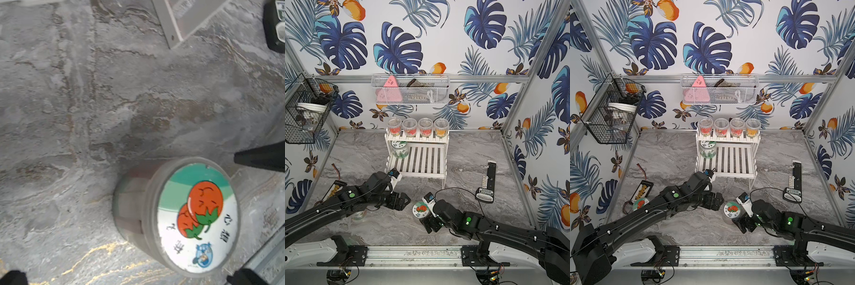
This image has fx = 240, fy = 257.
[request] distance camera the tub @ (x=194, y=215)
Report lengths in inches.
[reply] 7.1
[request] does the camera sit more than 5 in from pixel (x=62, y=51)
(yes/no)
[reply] Yes
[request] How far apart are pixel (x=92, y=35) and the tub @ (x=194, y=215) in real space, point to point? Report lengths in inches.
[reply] 7.8
